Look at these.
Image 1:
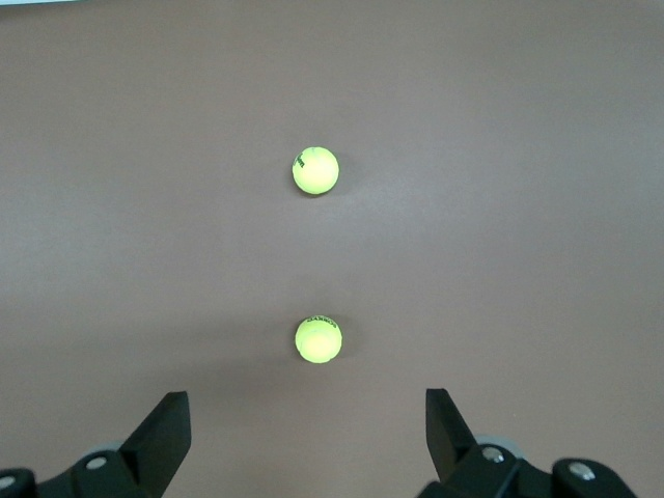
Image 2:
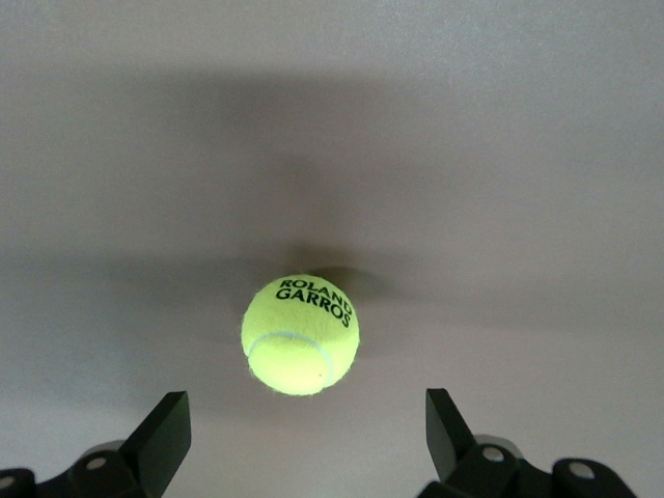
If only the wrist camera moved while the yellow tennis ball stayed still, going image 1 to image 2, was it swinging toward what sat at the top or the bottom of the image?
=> the top
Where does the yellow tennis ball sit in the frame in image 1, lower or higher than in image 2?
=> higher
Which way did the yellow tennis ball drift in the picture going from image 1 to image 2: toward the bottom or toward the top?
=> toward the bottom
